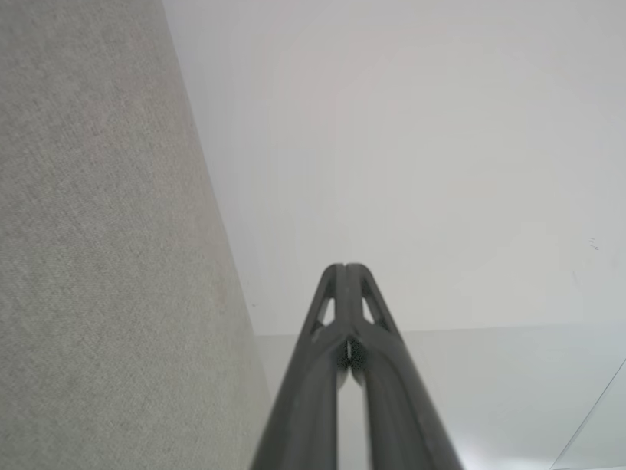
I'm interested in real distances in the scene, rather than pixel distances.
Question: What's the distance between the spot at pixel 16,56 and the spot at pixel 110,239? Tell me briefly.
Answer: Around 10.1 cm, point to point.

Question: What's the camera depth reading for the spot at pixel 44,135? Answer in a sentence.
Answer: That's 18.0 cm.

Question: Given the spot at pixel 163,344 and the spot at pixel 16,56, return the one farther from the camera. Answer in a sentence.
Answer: The spot at pixel 163,344 is further away.

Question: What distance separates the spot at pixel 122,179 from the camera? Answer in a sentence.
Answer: It's roughly 23.7 cm from the lens.

